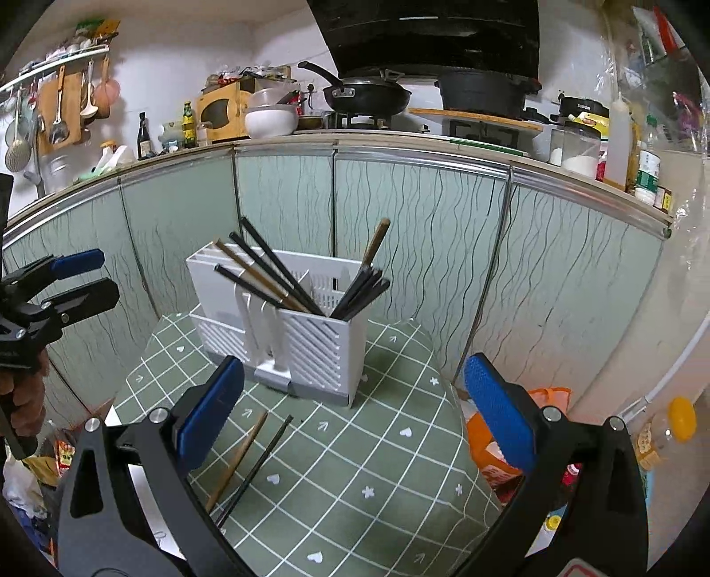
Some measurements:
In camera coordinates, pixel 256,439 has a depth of 0.294 m.
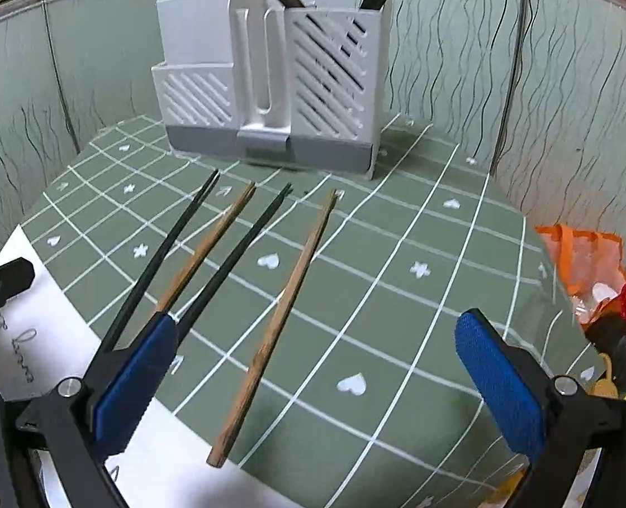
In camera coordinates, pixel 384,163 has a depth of 0.354 m.
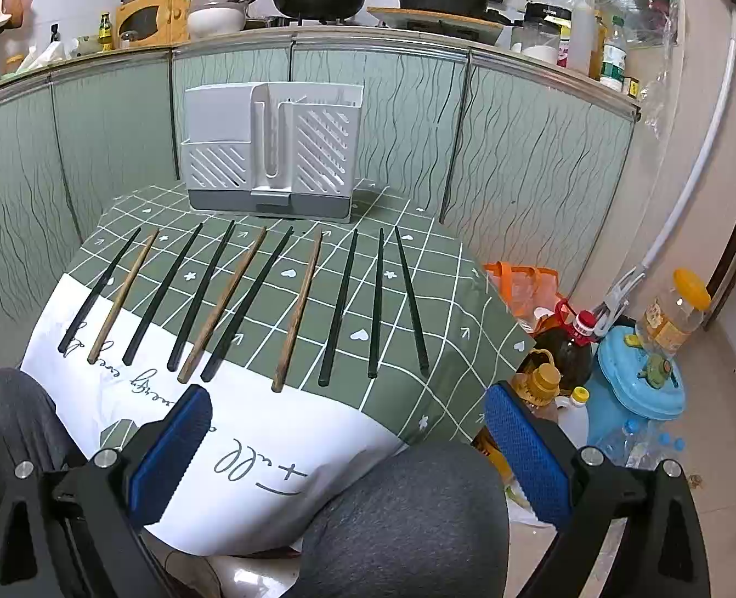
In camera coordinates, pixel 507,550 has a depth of 0.178 m.
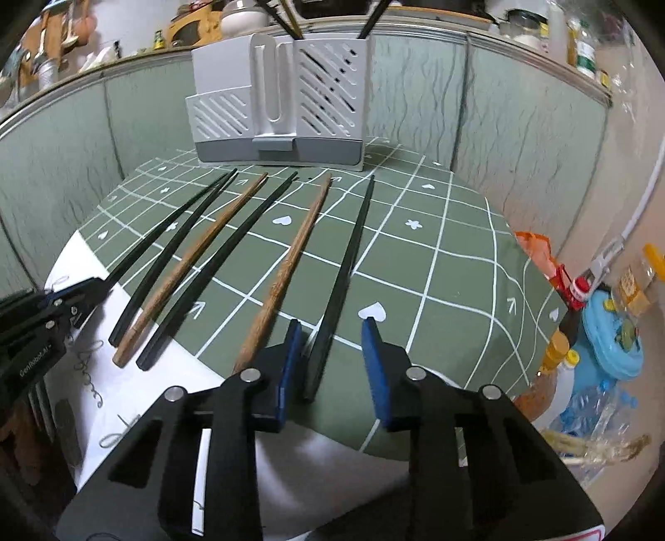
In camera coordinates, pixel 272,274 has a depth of 0.163 m.
